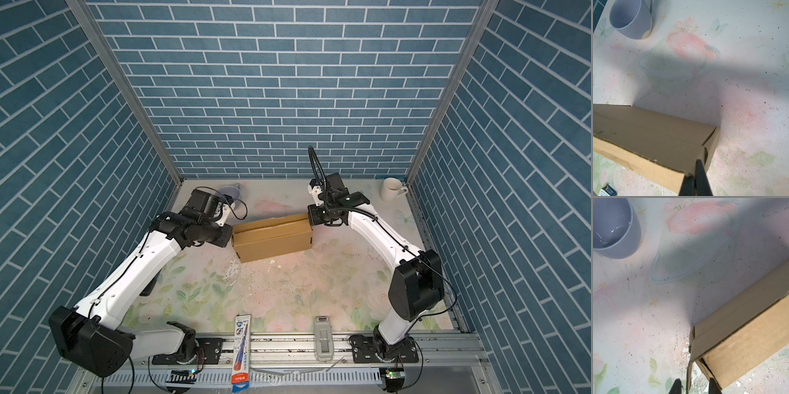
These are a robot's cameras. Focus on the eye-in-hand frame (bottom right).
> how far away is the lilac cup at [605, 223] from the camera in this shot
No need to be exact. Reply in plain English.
The depth of the lilac cup at [605, 223] is 32 cm.
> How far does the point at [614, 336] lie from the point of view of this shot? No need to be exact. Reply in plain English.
The image puts the point at [614, 336] at a depth of 30 cm.
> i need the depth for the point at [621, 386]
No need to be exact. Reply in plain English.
Along the camera's viewing axis, the point at [621, 386] is 28 cm out.
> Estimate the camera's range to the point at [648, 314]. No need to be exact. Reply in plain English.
Looking through the camera, the point at [648, 314] is about 30 cm away.
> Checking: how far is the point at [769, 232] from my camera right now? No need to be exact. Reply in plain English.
The image puts the point at [769, 232] at a depth of 31 cm.
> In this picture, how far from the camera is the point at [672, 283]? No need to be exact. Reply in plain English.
By my estimate, the point at [672, 283] is 31 cm from the camera.
